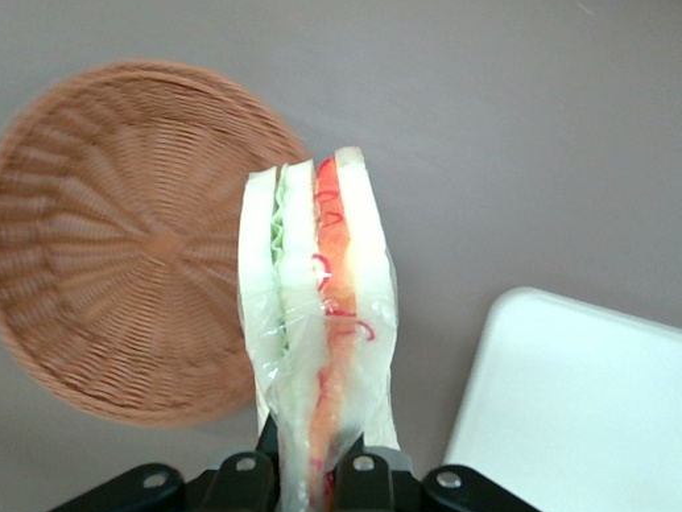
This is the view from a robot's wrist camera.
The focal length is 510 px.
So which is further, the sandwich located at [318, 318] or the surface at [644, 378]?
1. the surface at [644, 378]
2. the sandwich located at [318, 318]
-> 1.
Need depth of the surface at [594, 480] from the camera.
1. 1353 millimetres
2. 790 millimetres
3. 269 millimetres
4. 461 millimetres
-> 4.
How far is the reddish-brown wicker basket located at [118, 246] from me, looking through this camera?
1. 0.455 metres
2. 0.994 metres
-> 1.
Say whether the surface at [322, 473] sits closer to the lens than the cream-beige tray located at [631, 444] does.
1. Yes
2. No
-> 1.
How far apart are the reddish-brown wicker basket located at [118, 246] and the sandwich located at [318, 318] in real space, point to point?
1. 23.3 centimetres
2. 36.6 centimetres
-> 2.
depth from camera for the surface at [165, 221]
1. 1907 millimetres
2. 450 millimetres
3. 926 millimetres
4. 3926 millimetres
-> 2.
